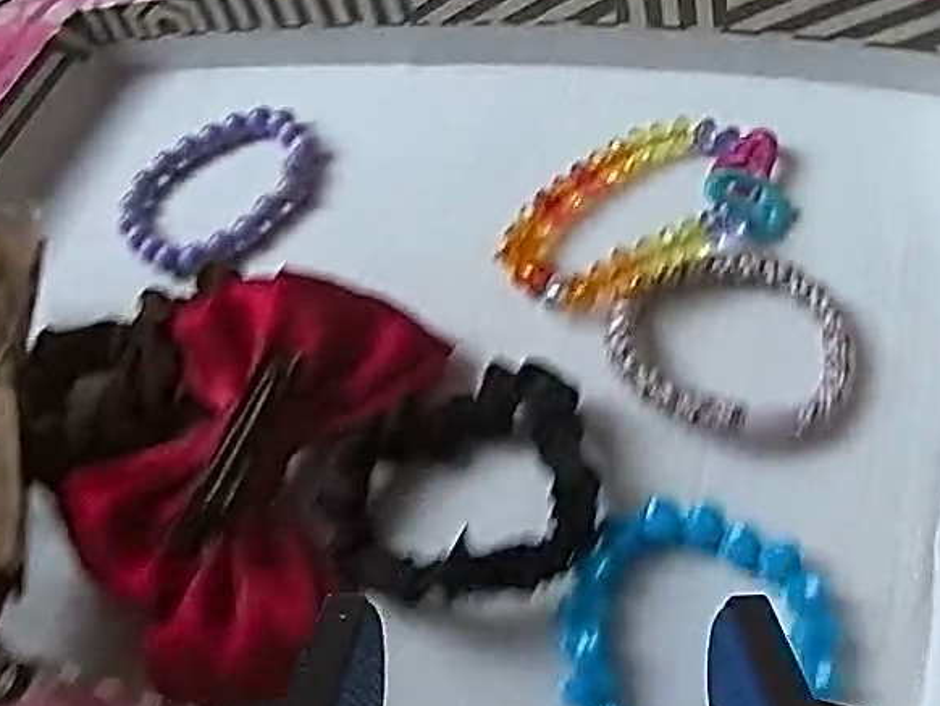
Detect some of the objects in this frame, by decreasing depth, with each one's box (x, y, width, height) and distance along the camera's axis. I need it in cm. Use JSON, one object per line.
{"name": "purple beaded bracelet", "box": [118, 107, 208, 174], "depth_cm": 29.9}
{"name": "orange beaded bracelet", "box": [496, 118, 299, 194], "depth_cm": 25.3}
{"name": "silver bracelet", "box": [606, 250, 250, 189], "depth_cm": 23.0}
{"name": "black scrunchie", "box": [320, 362, 281, 241], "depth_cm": 22.4}
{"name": "red bow hair tie", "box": [55, 271, 396, 433], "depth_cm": 21.3}

